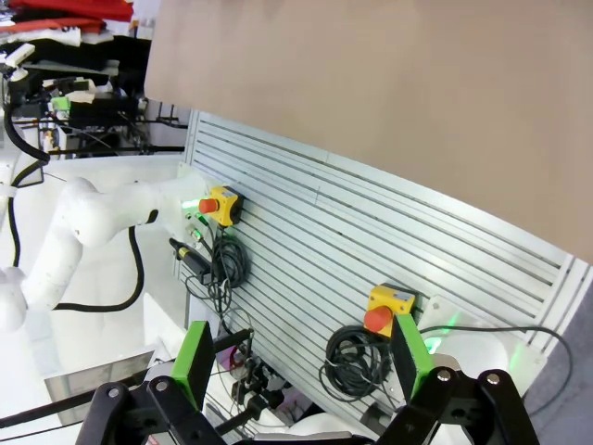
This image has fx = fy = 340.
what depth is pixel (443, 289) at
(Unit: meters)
0.54

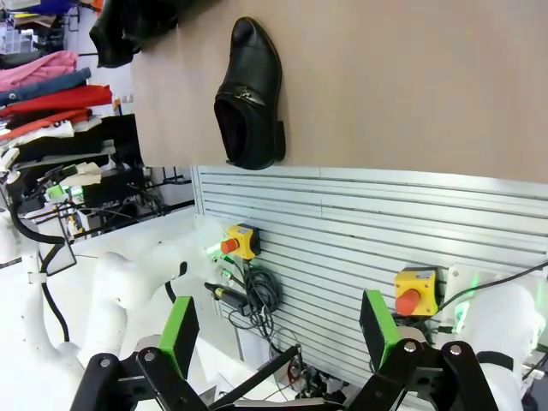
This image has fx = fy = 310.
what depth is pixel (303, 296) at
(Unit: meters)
0.81

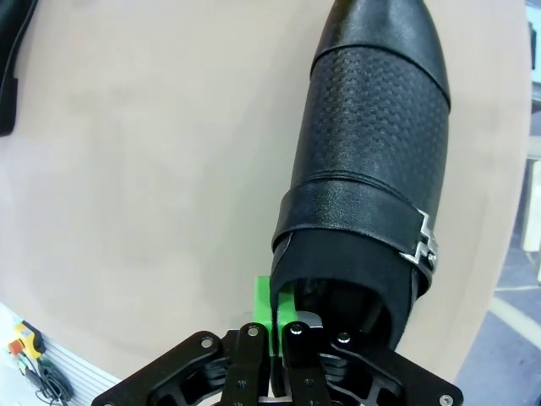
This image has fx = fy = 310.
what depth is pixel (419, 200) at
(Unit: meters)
0.12

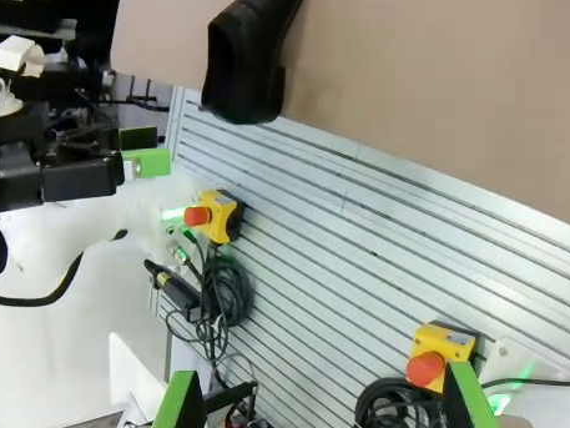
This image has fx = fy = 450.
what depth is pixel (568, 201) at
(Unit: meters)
0.34

